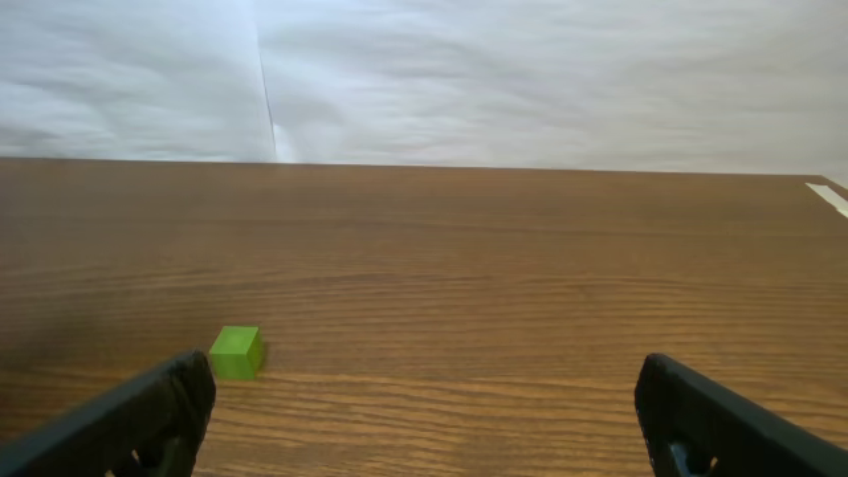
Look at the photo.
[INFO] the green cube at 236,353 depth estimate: 0.302 metres
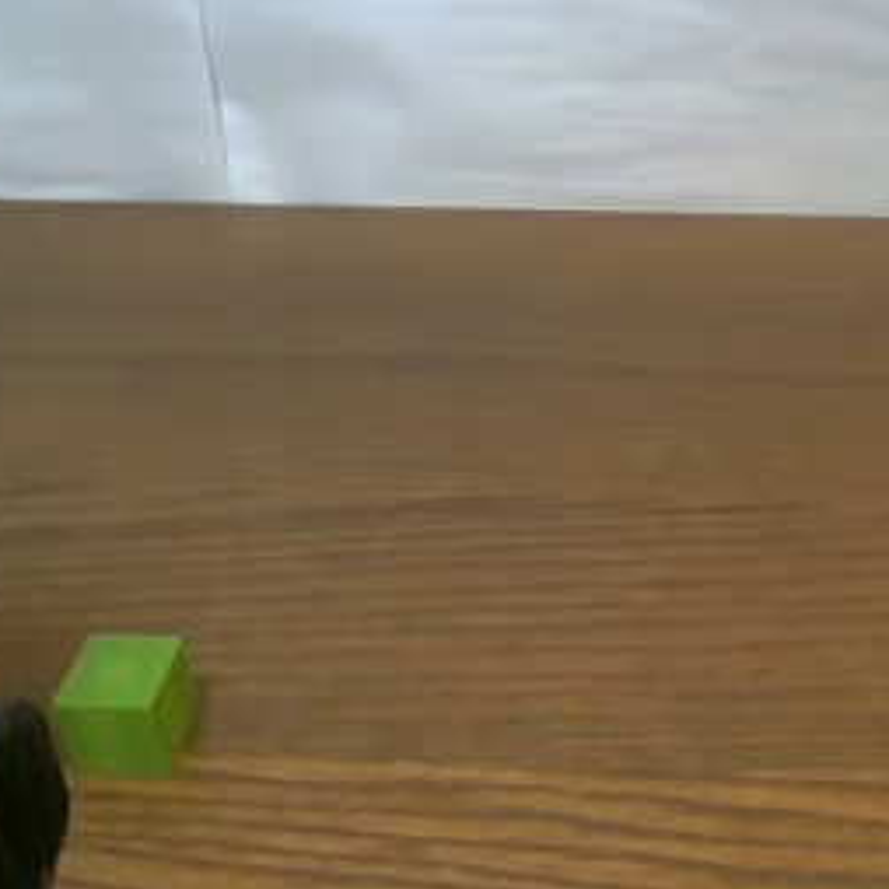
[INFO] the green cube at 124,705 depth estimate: 0.302 metres
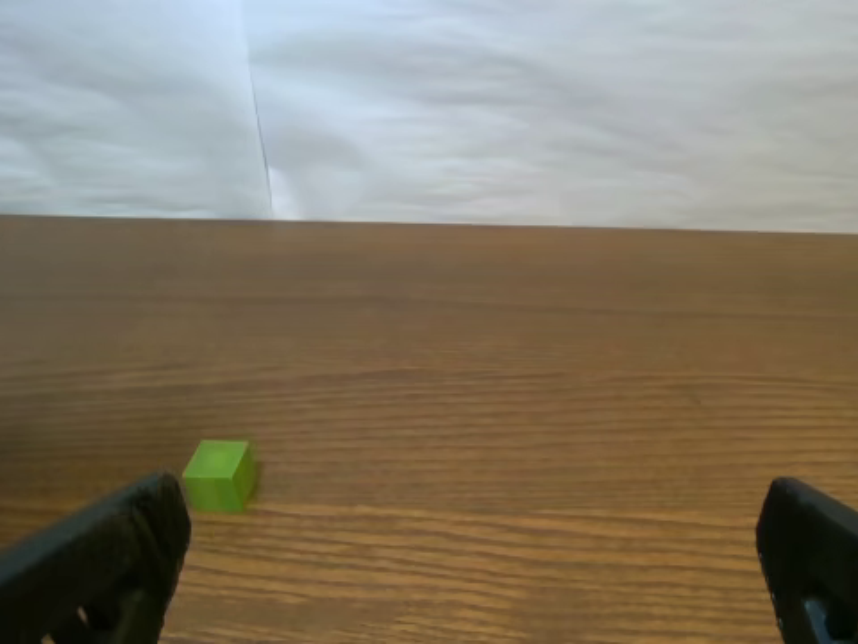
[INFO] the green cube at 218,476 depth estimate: 0.302 metres
